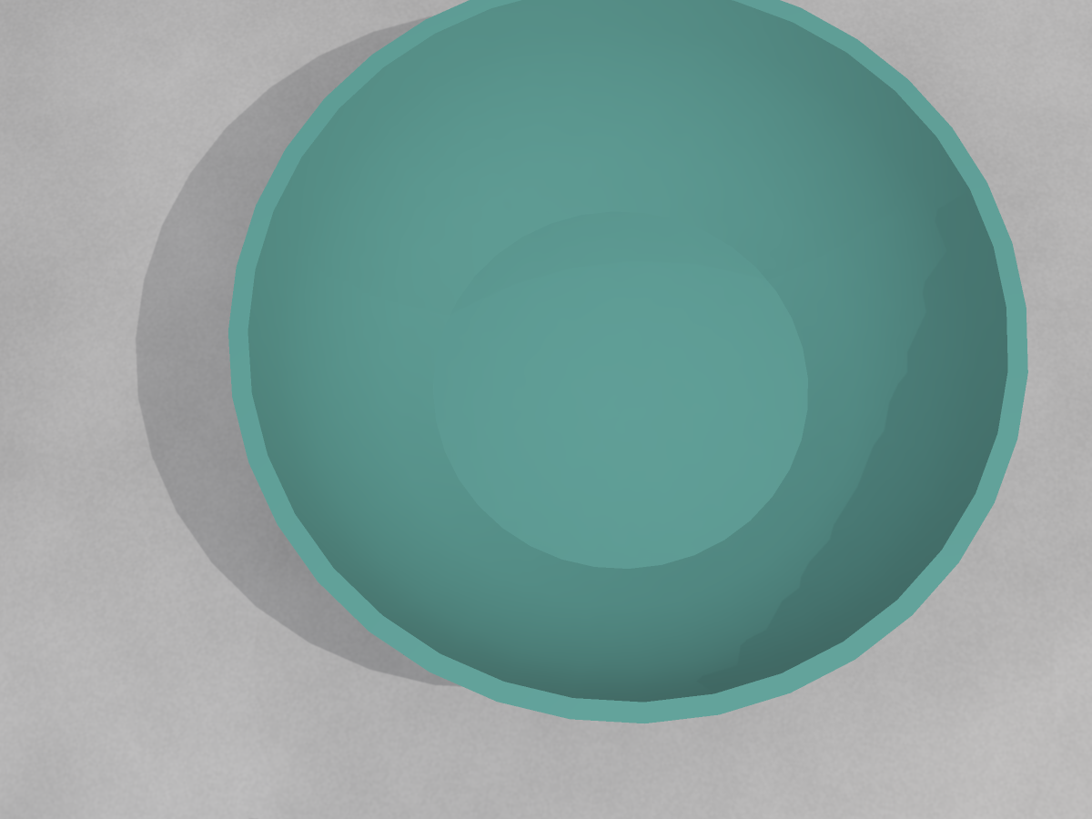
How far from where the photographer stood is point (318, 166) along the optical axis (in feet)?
0.840

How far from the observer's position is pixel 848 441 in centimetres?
26.5

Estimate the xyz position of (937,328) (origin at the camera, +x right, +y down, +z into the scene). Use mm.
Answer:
(63, -13, 257)

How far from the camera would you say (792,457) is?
27.0 centimetres

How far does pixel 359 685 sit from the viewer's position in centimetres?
26.4

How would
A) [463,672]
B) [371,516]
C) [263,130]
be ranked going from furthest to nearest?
[263,130] → [371,516] → [463,672]

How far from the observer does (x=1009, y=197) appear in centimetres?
28.8

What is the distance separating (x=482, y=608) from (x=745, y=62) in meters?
0.100

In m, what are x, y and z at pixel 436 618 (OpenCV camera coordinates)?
(-0.017, 0.032, 0.242)

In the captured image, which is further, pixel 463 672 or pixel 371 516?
pixel 371 516

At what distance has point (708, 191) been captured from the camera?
0.919 feet

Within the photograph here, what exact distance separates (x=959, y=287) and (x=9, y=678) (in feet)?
0.549

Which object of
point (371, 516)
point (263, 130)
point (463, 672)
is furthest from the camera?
point (263, 130)

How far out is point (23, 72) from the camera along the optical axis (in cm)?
29.8

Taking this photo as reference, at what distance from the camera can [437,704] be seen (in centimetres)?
26.3

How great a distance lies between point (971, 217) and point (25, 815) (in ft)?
0.585

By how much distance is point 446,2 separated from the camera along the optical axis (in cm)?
30.1

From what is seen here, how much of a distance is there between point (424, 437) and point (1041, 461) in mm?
105

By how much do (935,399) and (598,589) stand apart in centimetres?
6.2

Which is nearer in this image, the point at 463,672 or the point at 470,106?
the point at 463,672

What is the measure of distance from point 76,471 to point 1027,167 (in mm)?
177

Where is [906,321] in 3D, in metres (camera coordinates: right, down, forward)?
(0.059, -0.014, 0.263)

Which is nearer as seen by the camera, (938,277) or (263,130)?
(938,277)
